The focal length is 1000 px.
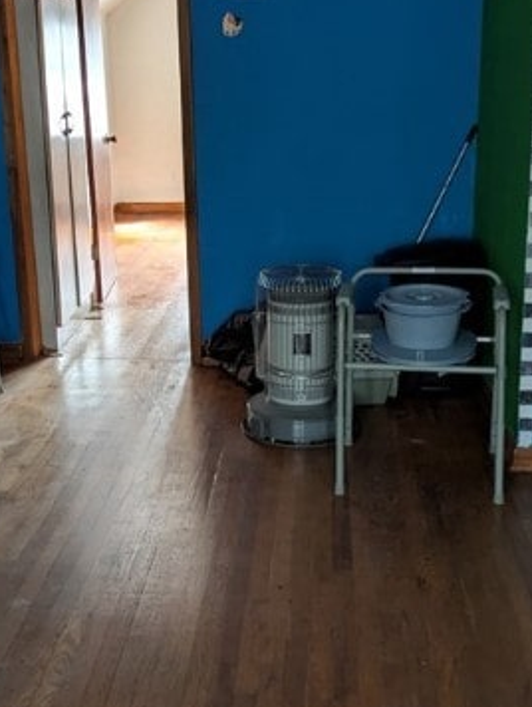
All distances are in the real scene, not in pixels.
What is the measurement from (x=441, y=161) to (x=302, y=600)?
2406mm

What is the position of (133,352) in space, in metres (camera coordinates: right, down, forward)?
(-0.66, 0.00, 5.00)

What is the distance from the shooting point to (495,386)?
3348mm

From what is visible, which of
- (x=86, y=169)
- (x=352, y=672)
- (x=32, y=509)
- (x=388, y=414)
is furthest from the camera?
(x=86, y=169)

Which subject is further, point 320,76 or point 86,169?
point 86,169

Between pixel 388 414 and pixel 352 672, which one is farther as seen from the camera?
pixel 388 414

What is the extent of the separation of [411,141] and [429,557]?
214cm

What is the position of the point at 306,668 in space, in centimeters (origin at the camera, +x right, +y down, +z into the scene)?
(10, 76, 241)

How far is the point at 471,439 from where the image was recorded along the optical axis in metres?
3.86

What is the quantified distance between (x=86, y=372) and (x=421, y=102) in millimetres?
1949

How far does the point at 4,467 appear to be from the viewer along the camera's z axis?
11.9ft

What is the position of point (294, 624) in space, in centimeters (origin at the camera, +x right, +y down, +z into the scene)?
(7, 70, 260)

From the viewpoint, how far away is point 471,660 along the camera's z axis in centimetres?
245

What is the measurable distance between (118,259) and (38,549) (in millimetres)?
4503

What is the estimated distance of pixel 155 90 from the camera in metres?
8.67

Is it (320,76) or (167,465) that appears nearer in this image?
(167,465)

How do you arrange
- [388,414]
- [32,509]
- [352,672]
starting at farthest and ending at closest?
[388,414], [32,509], [352,672]

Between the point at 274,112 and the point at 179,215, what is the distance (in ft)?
14.7

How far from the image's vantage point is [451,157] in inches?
175

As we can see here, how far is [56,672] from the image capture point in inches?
94.5

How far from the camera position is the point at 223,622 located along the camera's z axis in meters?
2.61

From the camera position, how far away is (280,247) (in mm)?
4612

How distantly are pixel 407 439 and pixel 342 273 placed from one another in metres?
0.95
